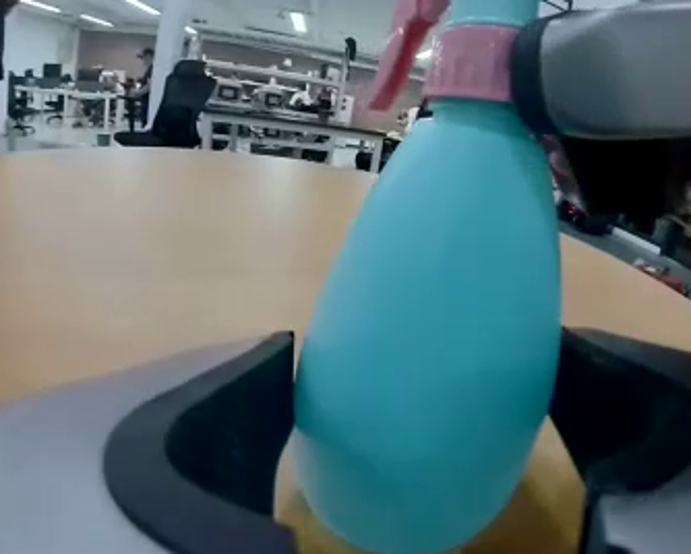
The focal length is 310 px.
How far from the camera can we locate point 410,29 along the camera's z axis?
0.282 feet

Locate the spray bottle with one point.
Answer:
(435,315)

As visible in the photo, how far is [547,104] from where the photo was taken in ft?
0.148

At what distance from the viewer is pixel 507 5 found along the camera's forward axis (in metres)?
0.044

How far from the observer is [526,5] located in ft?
0.144

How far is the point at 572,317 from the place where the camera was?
0.235m
